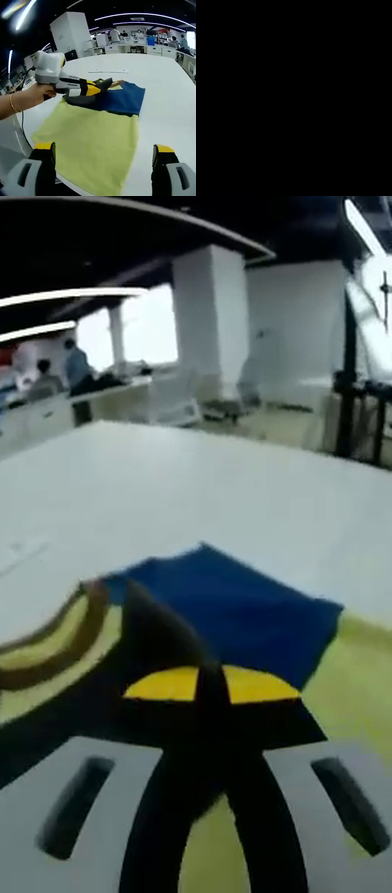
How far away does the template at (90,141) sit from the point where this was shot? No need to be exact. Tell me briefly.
Maybe 208 millimetres.

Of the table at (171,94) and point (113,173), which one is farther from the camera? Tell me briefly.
Farther: the table at (171,94)

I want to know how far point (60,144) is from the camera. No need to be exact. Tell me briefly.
216 millimetres from the camera.

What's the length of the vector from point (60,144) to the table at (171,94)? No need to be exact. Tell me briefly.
approx 453 millimetres

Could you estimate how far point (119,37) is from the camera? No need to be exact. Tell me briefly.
Estimated at 3574 millimetres.

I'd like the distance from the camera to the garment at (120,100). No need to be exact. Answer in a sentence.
I'd say 298 millimetres.

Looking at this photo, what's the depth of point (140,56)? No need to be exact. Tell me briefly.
Around 733 millimetres.

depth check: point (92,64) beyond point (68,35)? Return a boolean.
False

